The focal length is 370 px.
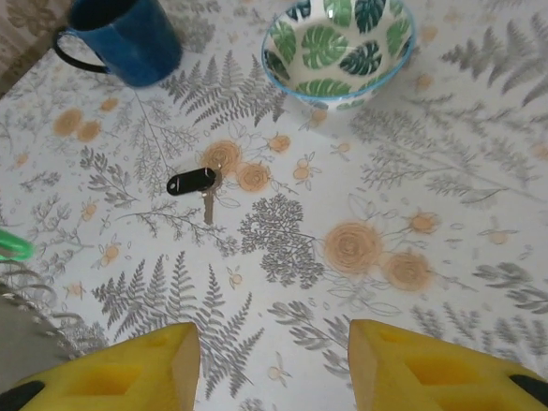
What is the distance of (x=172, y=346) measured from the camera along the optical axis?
76 millimetres

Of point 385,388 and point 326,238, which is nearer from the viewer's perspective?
point 385,388

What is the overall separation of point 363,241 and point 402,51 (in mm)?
148

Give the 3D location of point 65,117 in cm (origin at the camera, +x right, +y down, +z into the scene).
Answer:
(-24.9, -10.5, 42.8)

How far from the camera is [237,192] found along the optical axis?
12.61 inches

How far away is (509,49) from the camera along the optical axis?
0.310m

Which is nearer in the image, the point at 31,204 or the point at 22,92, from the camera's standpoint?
the point at 31,204

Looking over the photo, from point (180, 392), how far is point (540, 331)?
0.235m

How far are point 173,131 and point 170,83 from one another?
0.230 feet

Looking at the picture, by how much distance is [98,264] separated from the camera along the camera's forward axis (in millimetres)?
326

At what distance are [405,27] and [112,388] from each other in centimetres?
30.6

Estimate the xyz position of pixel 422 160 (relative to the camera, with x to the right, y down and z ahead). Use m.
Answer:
(0.117, -0.035, 0.288)

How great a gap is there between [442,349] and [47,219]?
15.55 inches

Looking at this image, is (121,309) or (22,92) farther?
(22,92)

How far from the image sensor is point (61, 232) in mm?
354

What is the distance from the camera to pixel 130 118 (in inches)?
15.64

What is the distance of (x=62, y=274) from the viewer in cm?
33.2

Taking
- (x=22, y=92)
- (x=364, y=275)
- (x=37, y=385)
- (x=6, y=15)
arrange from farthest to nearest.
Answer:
1. (x=6, y=15)
2. (x=22, y=92)
3. (x=364, y=275)
4. (x=37, y=385)

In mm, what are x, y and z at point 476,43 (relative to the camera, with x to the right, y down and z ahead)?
(179, -144, 321)

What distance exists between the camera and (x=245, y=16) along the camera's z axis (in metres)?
0.420

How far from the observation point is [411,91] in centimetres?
31.8

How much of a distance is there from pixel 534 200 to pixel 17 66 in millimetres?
681

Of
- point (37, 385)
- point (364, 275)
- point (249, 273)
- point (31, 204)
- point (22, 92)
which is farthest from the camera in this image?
point (22, 92)
